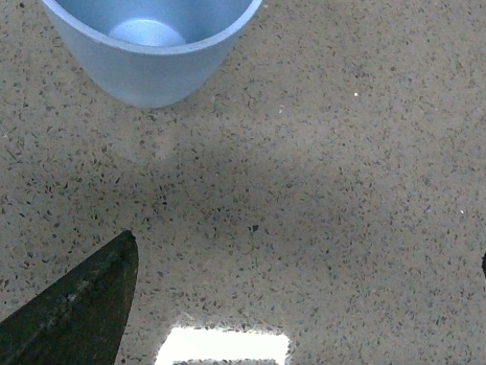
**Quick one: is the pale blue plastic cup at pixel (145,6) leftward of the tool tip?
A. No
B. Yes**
B.

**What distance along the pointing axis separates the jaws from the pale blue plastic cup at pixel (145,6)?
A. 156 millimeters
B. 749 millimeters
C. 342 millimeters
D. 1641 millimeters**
A.

